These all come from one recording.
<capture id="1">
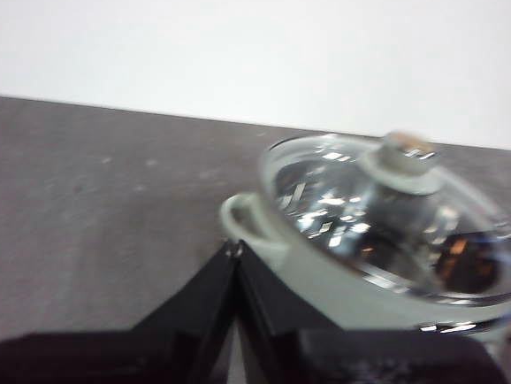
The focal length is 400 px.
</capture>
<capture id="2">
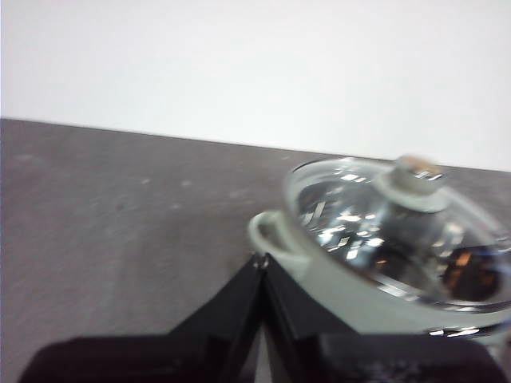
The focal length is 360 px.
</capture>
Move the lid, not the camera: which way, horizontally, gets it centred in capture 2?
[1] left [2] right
1

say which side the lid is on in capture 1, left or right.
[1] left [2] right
2

